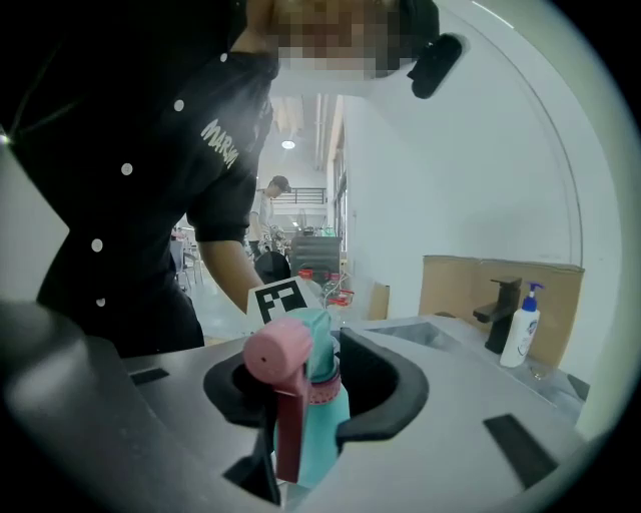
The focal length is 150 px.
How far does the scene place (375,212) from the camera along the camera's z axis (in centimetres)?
130.6

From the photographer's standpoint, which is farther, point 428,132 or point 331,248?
point 331,248

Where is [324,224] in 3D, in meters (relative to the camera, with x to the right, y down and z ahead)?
(0.221, -1.019, 5.640)

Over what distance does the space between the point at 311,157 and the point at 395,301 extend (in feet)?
20.47

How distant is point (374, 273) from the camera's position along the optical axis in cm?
133.4

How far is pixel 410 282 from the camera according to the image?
77.3 centimetres

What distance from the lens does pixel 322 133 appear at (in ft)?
14.92

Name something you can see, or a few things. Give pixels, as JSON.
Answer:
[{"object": "soap bottle", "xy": [519, 329]}, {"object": "black tap", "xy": [498, 303]}]

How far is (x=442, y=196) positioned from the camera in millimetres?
522

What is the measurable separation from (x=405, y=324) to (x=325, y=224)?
5.38 meters

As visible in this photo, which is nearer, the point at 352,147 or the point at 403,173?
the point at 403,173

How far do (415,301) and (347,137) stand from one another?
9.193ft

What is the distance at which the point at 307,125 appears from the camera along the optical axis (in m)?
4.25

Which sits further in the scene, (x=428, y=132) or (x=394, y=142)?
(x=394, y=142)

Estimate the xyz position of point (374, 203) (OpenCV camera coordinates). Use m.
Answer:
(0.518, -0.445, 1.321)

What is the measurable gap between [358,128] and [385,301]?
2069 millimetres

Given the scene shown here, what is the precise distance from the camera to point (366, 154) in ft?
4.78

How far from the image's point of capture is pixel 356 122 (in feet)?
5.58
